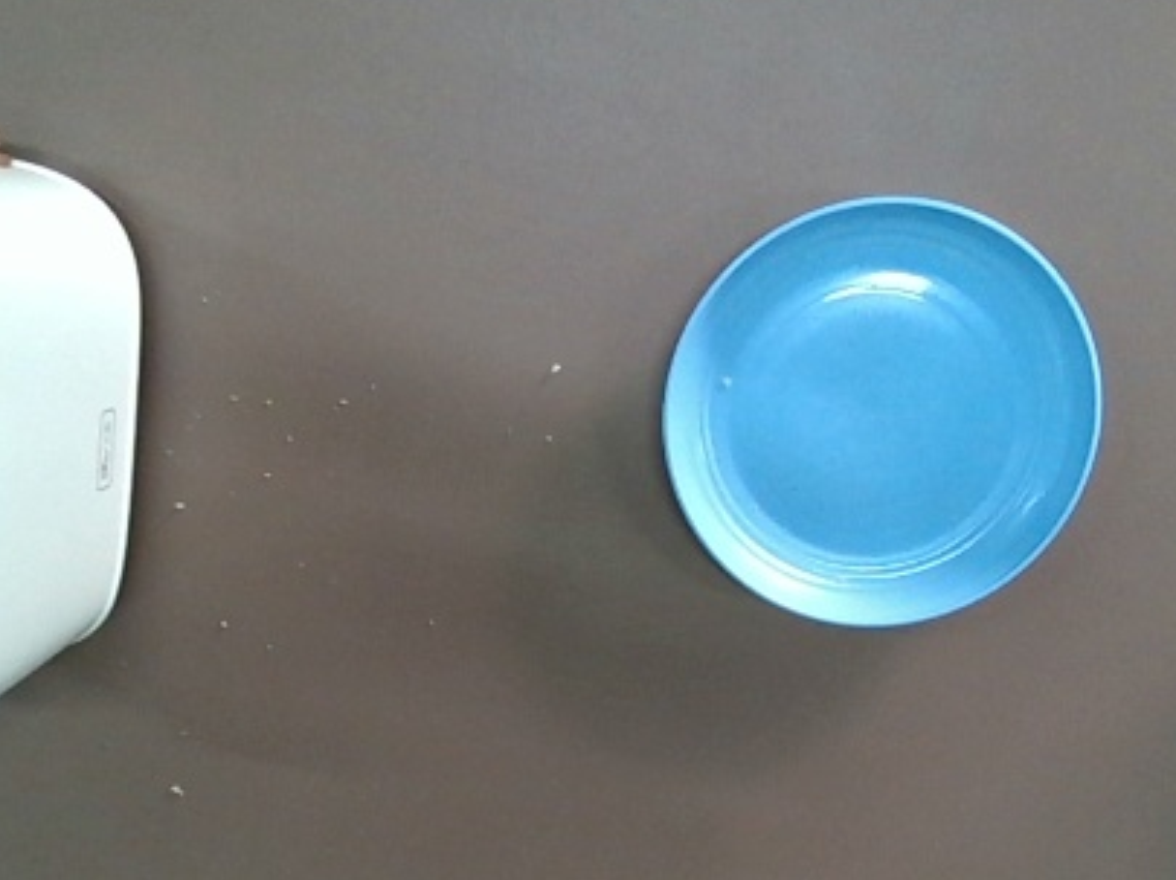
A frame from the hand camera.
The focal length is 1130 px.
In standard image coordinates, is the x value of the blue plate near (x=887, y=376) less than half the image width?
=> no
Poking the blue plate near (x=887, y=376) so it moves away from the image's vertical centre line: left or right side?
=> left
